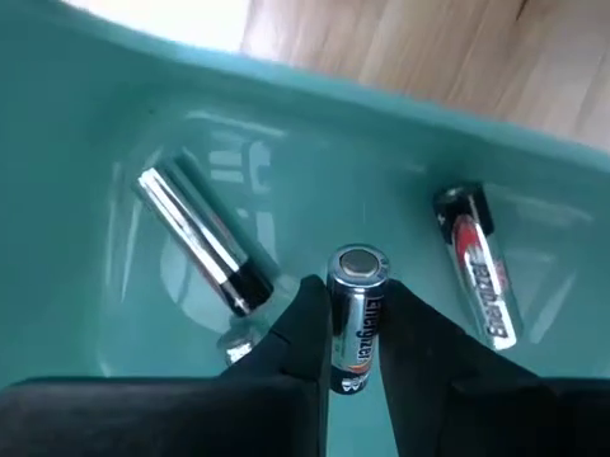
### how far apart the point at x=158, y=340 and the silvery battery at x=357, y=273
About 81 millimeters

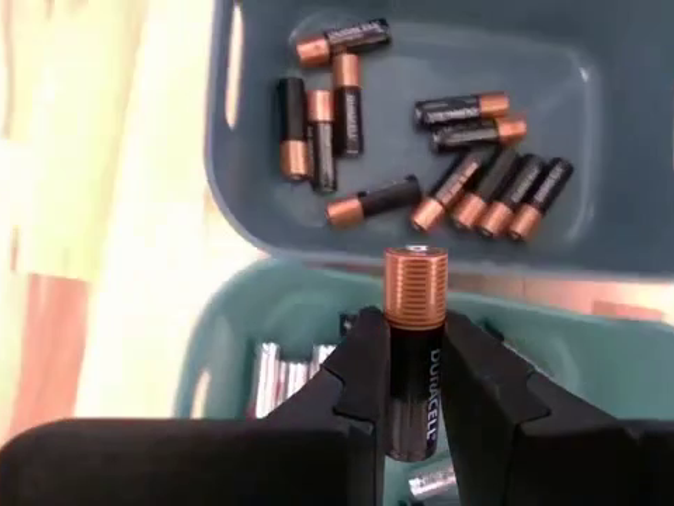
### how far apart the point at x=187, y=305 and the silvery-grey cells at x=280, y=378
About 59 millimeters

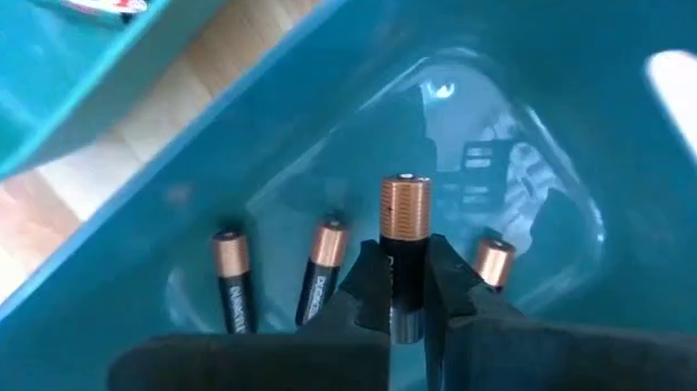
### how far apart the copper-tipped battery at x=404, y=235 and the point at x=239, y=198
About 80 millimeters

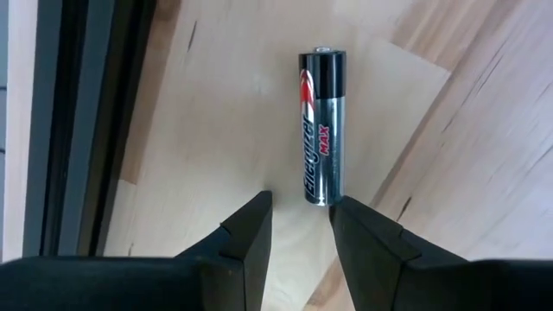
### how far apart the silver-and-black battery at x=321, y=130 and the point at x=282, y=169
About 22 millimeters

